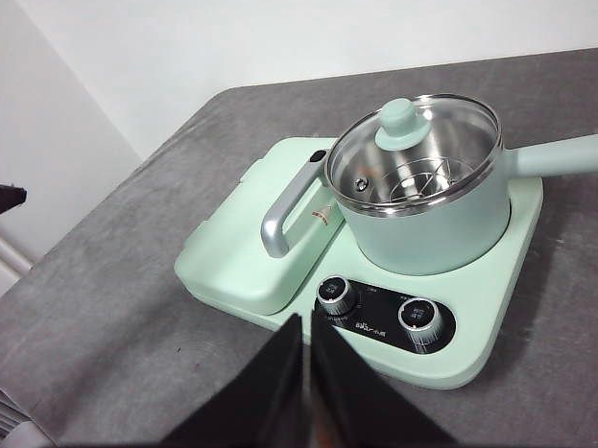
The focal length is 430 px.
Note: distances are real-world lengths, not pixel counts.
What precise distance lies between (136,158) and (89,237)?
0.82 meters

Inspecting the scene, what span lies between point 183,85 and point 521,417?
3.657 ft

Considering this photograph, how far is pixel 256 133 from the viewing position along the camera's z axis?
0.86 meters

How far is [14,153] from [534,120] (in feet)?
4.55

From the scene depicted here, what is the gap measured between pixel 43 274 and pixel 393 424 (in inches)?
34.26

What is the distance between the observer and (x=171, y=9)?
39.34 inches

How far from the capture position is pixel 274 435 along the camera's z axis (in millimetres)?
77

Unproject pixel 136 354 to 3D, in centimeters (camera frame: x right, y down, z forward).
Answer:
(-20.5, 16.6, 55.4)

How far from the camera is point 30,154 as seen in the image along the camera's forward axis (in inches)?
53.04

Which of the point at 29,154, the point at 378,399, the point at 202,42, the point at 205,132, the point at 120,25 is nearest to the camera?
the point at 378,399

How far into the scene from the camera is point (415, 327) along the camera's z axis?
34.5 centimetres

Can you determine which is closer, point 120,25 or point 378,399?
point 378,399

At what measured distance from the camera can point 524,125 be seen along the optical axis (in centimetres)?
56.6

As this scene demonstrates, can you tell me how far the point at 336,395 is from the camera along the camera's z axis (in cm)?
8.0

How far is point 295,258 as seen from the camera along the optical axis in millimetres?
438

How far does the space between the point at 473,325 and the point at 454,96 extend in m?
0.21

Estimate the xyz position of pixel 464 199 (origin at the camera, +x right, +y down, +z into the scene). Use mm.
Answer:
(130, -20, 340)

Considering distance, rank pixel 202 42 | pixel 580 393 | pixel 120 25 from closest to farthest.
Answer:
pixel 580 393 → pixel 202 42 → pixel 120 25

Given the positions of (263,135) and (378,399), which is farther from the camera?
(263,135)

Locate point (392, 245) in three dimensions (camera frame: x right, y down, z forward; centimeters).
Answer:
(8.2, 1.9, 38.1)

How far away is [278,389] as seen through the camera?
0.267ft

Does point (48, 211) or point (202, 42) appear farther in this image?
point (48, 211)

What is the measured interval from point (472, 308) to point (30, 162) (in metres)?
1.42
